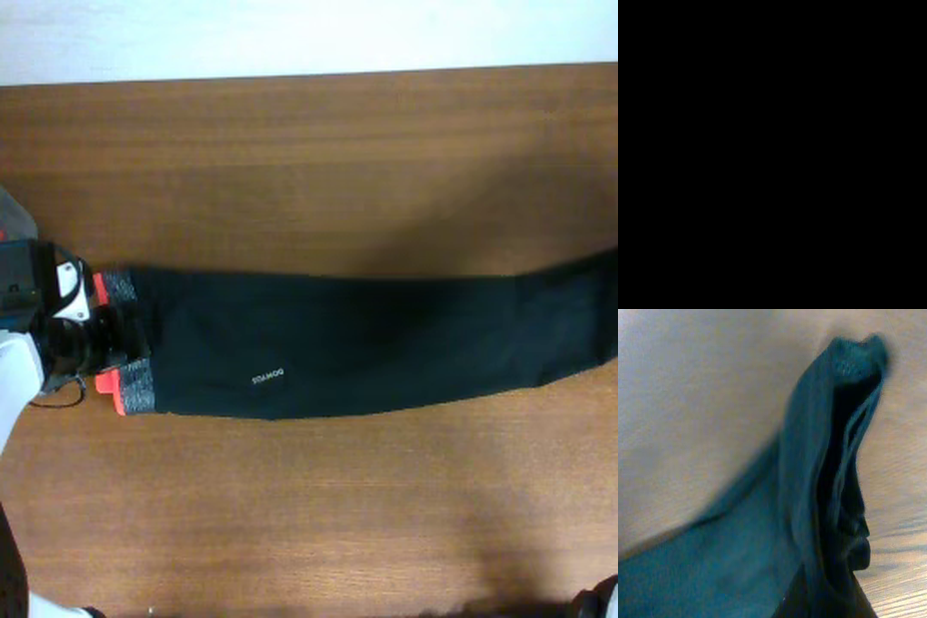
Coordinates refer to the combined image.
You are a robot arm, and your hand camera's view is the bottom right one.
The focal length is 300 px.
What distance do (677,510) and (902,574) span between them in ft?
0.62

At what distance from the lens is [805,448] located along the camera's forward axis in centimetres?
20.4

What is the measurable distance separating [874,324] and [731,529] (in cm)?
18.3

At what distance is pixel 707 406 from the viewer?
25.2 cm

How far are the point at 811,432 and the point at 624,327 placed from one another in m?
0.22

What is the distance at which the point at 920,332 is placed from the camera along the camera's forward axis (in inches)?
6.71

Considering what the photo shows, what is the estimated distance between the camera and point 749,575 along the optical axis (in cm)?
23.2

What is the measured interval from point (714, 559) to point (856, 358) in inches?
7.45

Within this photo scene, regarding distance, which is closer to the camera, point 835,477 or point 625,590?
point 835,477

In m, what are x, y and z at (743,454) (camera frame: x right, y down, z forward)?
(-0.021, -0.007, 0.235)

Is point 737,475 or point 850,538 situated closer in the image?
point 850,538

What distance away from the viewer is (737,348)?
0.779 ft

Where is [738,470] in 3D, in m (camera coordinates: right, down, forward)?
(-0.025, 0.006, 0.237)

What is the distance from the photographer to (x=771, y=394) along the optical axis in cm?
22.3

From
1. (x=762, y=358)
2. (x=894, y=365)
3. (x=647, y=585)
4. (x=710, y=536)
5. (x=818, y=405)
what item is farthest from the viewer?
(x=647, y=585)

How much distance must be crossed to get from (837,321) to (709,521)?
0.18 meters

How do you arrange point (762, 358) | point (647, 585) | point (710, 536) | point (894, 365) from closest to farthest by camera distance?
1. point (894, 365)
2. point (762, 358)
3. point (710, 536)
4. point (647, 585)

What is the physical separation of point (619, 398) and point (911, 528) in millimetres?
281

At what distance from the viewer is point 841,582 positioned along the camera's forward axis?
7.2 centimetres

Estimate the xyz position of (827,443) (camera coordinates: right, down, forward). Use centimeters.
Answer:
(3.7, -1.3, 19.3)

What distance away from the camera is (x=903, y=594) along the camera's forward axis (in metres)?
0.18

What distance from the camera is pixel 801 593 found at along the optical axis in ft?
0.22

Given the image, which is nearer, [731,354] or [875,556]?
[875,556]
